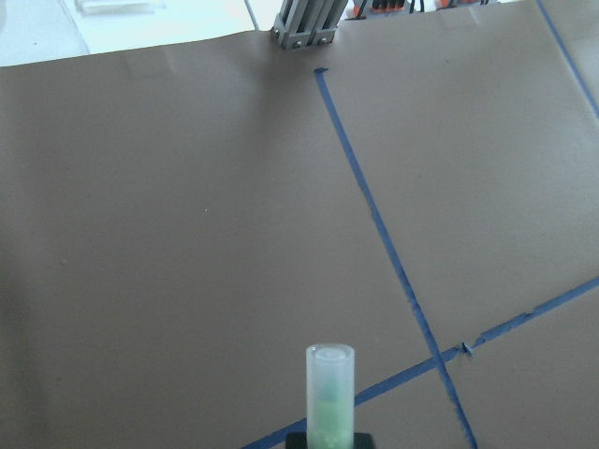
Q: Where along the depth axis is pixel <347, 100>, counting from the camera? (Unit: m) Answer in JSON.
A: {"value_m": 0.505}
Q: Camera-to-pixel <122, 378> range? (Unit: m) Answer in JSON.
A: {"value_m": 0.357}
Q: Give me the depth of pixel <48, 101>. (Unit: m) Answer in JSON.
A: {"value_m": 0.410}
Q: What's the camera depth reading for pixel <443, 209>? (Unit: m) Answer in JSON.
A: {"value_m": 0.495}
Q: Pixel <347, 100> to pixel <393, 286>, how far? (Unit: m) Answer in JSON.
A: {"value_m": 0.220}
